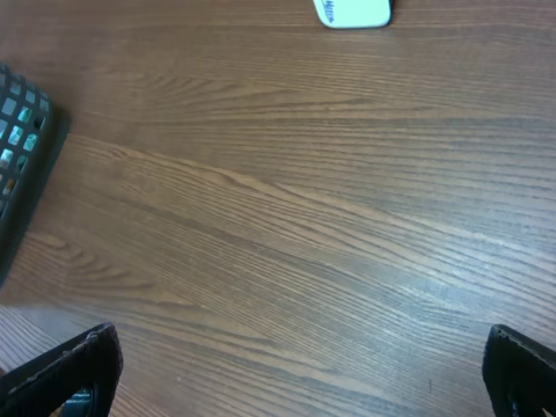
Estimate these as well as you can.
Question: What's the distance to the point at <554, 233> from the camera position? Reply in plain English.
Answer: From the viewpoint of this photo, the point at <554, 233> is 12.2 in away.

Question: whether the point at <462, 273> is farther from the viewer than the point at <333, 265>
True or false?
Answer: false

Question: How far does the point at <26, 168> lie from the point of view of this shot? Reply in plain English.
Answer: From the viewpoint of this photo, the point at <26, 168> is 23.9 in away.

